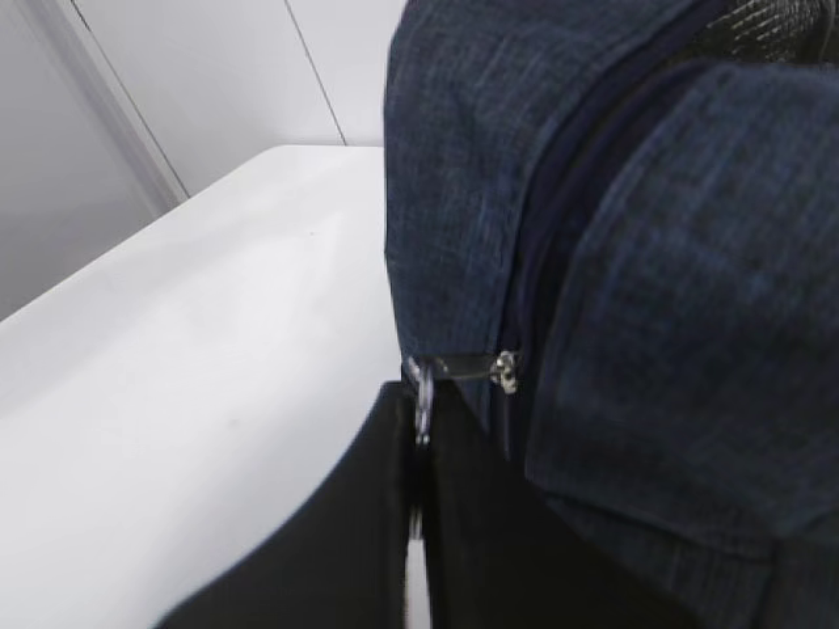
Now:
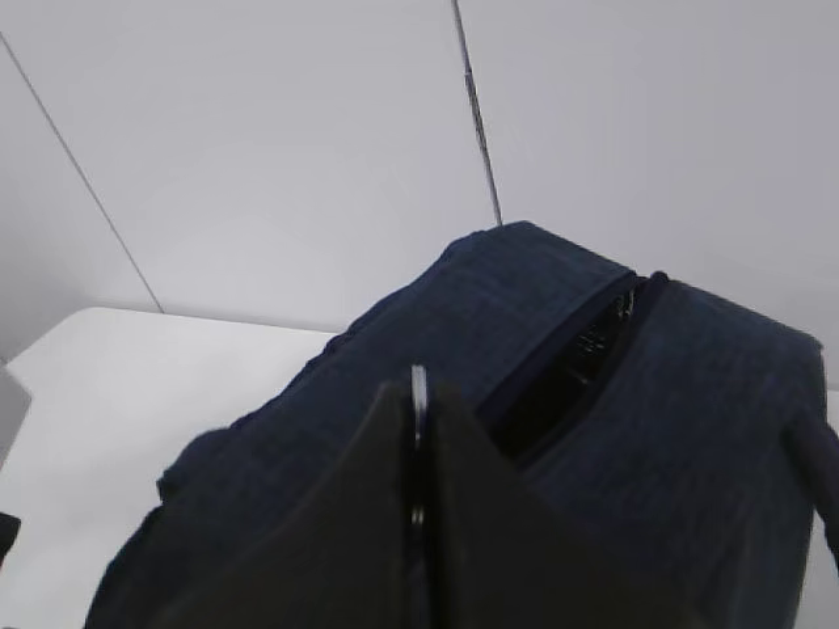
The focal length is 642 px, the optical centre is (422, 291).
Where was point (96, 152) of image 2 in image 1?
out of view
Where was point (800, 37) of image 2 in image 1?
out of view
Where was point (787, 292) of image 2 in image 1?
out of view
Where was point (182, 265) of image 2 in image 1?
[367, 88]
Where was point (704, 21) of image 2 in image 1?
out of view
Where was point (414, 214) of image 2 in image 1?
out of view
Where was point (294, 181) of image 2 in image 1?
out of view
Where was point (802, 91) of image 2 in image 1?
out of view
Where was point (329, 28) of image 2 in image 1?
out of view
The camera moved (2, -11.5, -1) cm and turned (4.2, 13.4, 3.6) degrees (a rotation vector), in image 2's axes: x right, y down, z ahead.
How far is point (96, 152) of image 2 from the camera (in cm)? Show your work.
Same point in image 1: out of view, so can't triangulate
Depth by eye ≈ 54.6 cm
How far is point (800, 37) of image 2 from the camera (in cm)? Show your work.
Same point in image 1: out of view, so can't triangulate
Depth by eye ≈ 26.8 cm
